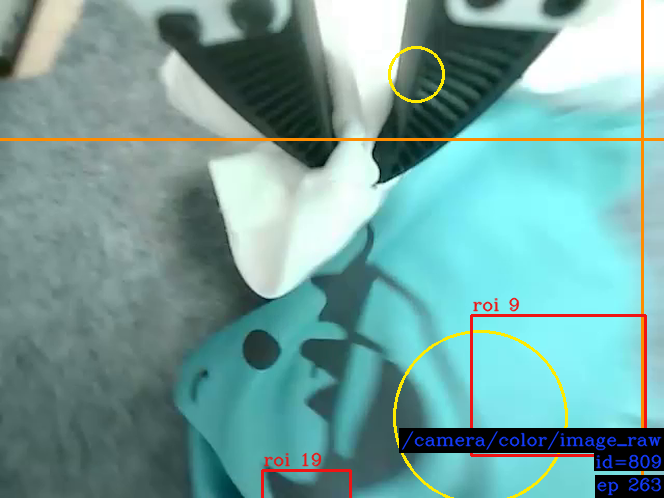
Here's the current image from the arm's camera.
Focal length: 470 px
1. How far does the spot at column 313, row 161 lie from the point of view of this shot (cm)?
Estimated at 12.2 centimetres.
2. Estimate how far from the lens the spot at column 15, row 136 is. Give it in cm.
The spot at column 15, row 136 sits about 17.8 centimetres away.
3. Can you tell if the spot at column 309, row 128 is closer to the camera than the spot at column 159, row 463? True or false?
True
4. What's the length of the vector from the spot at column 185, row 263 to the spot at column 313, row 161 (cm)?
Estimated: 7.9 centimetres.
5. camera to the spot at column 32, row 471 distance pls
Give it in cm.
The spot at column 32, row 471 sits about 14.5 centimetres away.
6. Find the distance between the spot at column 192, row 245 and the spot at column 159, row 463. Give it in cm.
Approximately 7.5 centimetres.
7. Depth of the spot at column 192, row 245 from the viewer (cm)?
17.8 centimetres.
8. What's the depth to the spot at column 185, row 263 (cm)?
17.5 centimetres or so.
